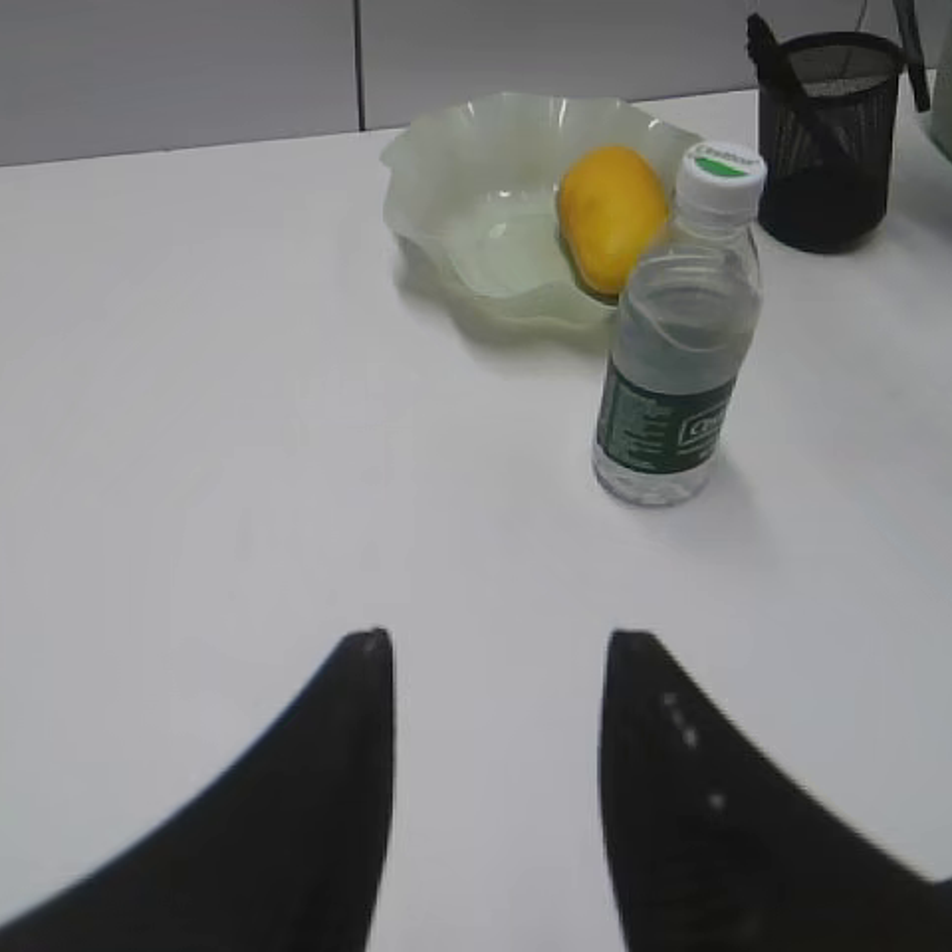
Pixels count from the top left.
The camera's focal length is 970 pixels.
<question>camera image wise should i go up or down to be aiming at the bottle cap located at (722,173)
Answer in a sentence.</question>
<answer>In the gripper's camera frame, the direction toward the bottle cap located at (722,173) is up.</answer>
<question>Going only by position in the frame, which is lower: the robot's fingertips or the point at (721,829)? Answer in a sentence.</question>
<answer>The point at (721,829) is lower in the frame.</answer>
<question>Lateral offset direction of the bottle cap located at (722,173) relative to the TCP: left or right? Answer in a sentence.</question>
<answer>The bottle cap located at (722,173) lies to the gripper's right.</answer>
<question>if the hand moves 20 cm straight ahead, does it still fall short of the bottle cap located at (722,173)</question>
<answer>yes</answer>
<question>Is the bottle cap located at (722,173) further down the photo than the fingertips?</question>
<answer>No.</answer>
